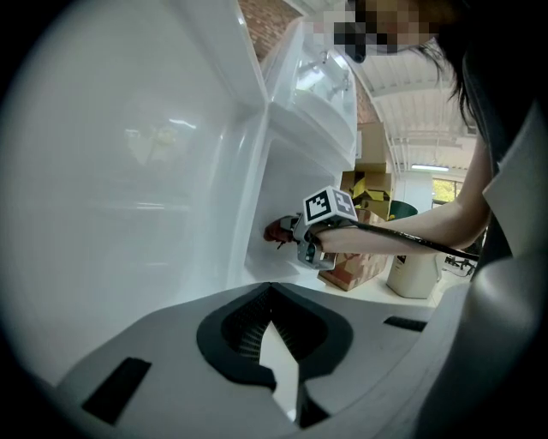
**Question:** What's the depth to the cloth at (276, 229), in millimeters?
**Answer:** 366 mm

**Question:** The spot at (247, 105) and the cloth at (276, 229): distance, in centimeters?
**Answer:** 29.5 cm

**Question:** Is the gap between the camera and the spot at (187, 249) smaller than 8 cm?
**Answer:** No

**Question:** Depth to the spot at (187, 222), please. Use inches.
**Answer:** 5.2 in

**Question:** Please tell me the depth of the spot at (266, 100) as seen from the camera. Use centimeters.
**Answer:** 14.3 cm

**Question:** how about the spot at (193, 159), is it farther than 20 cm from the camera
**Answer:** No

